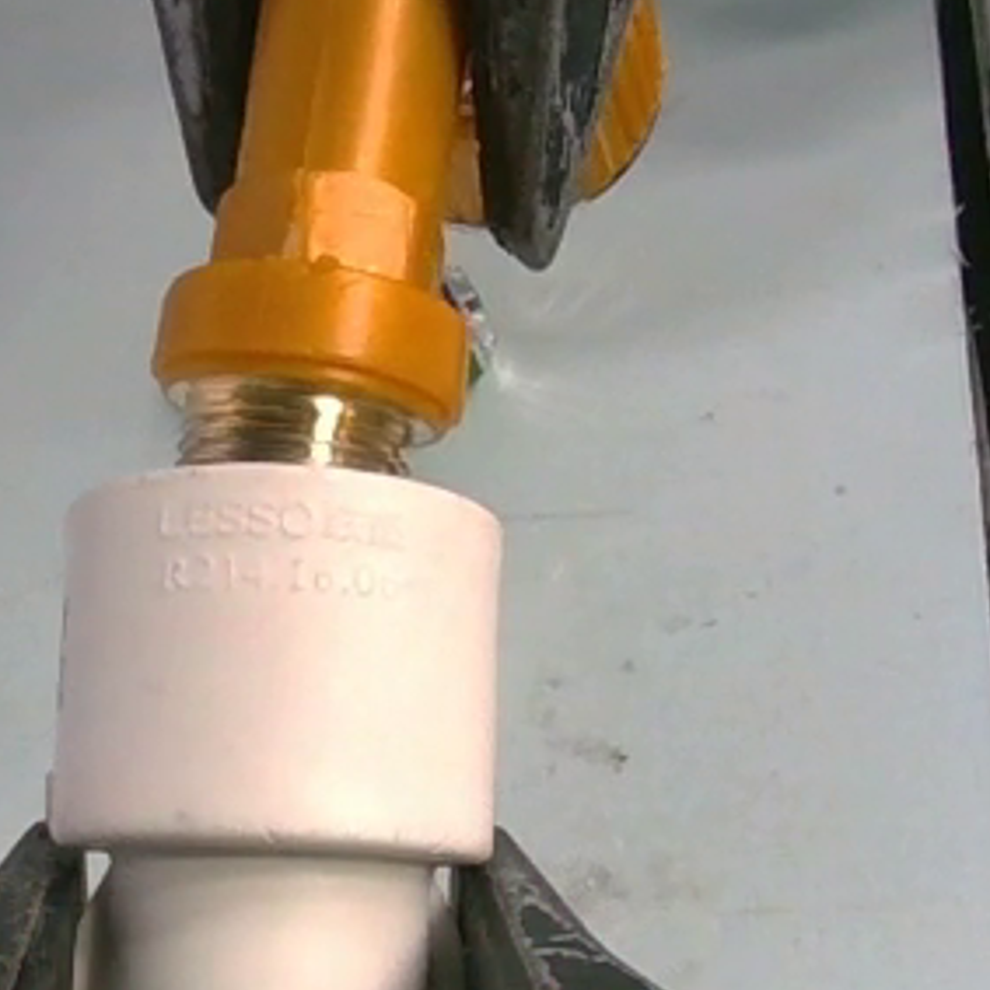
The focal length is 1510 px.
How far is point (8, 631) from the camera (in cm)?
50.3
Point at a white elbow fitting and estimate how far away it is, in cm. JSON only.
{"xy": [281, 620], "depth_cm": 11.2}
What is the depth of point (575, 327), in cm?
46.5
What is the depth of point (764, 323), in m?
0.44
